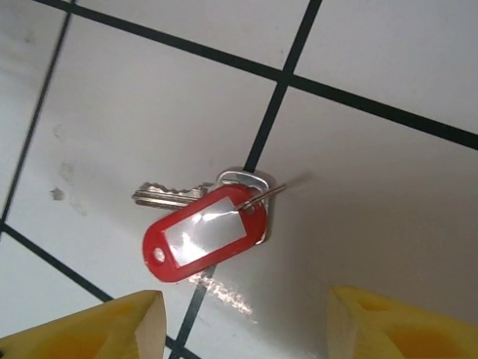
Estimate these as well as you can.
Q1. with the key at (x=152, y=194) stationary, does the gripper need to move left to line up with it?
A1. yes

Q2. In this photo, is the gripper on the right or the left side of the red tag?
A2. right

